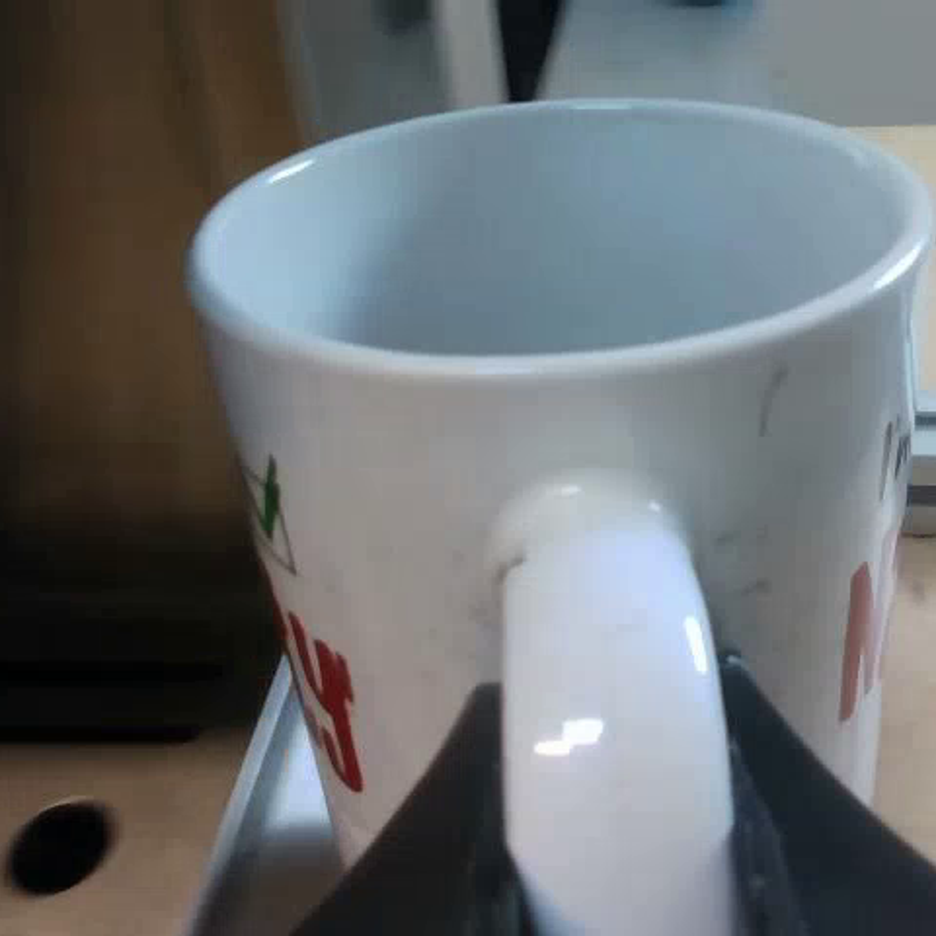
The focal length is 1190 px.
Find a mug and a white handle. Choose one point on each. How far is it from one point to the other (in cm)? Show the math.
Mug: pixel (562, 365), depth ≈ 10.6 cm
White handle: pixel (619, 808), depth ≈ 8.6 cm
Offset in the image plane ≈ 3.4 cm
Depth offset = 10.6 − 8.6 = 2.0 cm
Straight-line distance = √(offset in the image plane² + depth offset²) = √(3.4² + 2.0²) = 3.9 cm
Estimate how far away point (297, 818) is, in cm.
21.8
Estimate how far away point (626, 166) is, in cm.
16.9
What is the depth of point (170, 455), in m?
0.24
